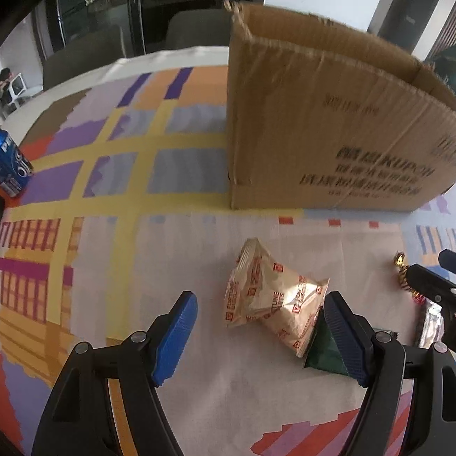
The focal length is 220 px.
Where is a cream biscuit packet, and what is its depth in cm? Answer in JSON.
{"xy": [274, 298], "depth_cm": 13.3}
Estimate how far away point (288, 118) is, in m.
0.10
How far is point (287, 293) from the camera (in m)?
0.13
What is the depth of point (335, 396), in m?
0.14
